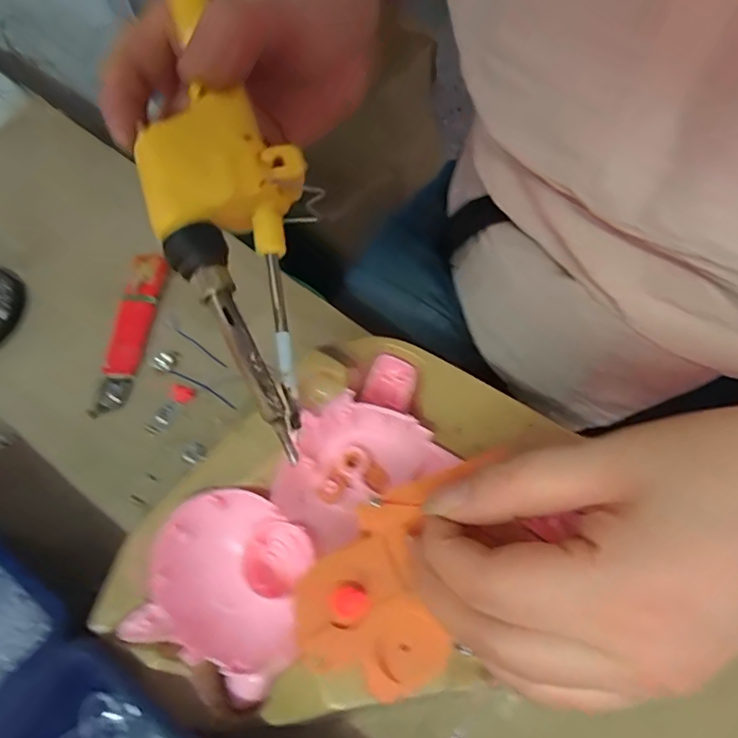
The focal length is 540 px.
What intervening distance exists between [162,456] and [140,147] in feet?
0.549

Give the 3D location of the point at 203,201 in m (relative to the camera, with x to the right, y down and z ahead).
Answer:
(-0.052, -0.052, 0.168)

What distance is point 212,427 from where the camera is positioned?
291 mm

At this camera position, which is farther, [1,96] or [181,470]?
[1,96]

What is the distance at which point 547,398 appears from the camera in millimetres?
331

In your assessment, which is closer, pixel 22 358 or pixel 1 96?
pixel 22 358

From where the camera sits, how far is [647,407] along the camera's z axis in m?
0.301

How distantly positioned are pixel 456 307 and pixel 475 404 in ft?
0.497

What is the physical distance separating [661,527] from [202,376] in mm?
244

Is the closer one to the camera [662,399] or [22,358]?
[662,399]

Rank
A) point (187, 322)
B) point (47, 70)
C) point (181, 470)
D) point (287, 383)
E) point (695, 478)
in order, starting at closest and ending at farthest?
point (695, 478), point (287, 383), point (181, 470), point (187, 322), point (47, 70)

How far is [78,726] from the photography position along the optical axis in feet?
0.682

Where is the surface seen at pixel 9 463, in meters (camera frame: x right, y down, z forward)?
(-0.196, 0.051, 0.293)

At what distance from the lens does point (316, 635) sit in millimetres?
169

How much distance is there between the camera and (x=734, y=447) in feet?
0.477

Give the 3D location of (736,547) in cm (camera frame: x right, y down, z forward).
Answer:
(8.7, 4.3, 12.8)

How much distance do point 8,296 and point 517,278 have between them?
1.030ft

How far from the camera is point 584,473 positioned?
153mm

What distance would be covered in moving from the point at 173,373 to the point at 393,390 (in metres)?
0.130

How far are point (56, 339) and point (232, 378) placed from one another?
0.414 ft

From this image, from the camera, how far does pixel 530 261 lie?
0.315 m

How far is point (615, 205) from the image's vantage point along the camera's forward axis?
226 mm

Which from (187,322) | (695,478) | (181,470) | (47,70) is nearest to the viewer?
(695,478)
